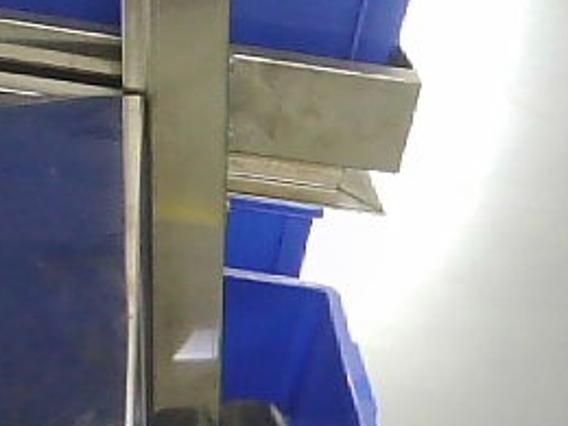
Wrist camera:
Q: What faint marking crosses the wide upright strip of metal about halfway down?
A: A yellowish streak
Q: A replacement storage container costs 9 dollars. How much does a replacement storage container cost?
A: 9 dollars
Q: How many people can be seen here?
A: None
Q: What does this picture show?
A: Blue plastic bins sit around a metal frame, with a dark blue panel on the left and a pale, bright background on the right.
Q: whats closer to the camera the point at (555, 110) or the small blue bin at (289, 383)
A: the small blue bin at (289, 383)
